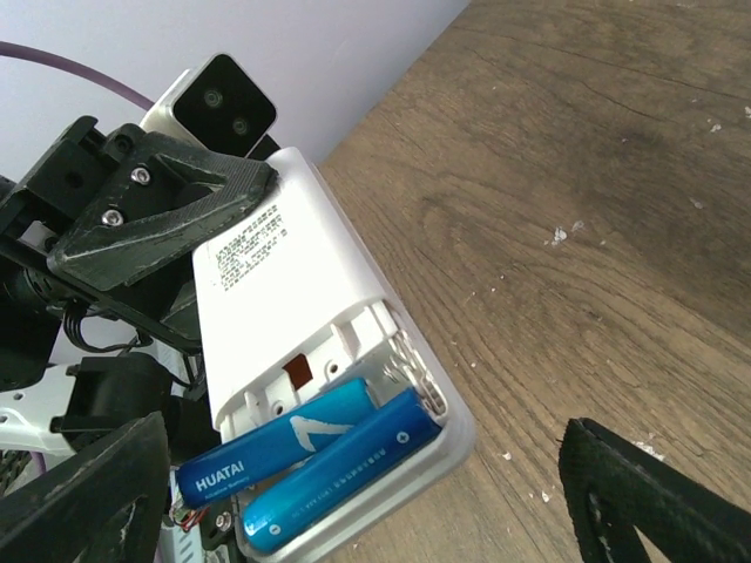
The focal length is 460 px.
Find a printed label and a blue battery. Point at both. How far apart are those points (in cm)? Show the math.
Printed label: at (251, 246), depth ≈ 13.7 cm
Blue battery: at (238, 463), depth ≈ 9.1 cm
Difference in the image plane ≈ 4.8 cm
Depth difference = 13.7 - 9.1 = 4.6 cm
Total distance = sqrt(difference in the image plane^2 + depth difference^2) = sqrt(4.8^2 + 4.6^2) = 6.6 cm
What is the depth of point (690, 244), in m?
0.283
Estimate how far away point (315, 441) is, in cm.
9.1
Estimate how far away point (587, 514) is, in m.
0.082
